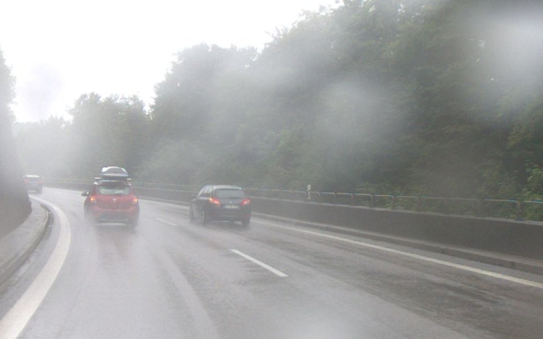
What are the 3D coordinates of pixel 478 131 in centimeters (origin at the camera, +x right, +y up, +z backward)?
(1024, 178, -4652)

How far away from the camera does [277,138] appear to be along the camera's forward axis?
7113cm

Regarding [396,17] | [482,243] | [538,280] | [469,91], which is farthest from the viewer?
[396,17]

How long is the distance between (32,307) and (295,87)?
66.5 m

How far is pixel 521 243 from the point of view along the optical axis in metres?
19.8

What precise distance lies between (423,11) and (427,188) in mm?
9712

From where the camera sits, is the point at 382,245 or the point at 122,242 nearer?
the point at 382,245

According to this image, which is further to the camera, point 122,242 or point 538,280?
point 122,242

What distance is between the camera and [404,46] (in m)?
51.2

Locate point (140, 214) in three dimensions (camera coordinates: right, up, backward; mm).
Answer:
(-4145, -1353, -28525)

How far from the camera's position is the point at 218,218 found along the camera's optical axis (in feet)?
107

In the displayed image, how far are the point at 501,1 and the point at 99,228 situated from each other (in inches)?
1033

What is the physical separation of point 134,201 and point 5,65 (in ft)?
47.7

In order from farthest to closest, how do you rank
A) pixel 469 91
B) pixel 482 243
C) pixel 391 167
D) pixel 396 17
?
pixel 396 17
pixel 391 167
pixel 469 91
pixel 482 243

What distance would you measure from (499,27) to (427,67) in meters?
4.19

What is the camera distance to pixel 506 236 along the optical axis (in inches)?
799

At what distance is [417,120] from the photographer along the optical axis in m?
49.5

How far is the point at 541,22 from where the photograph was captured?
119 feet

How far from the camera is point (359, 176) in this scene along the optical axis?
52023mm

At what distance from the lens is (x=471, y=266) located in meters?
18.4

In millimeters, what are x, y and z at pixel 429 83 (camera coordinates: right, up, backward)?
(8549, 4491, -50898)

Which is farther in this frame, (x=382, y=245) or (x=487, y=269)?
(x=382, y=245)

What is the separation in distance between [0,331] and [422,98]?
4127cm
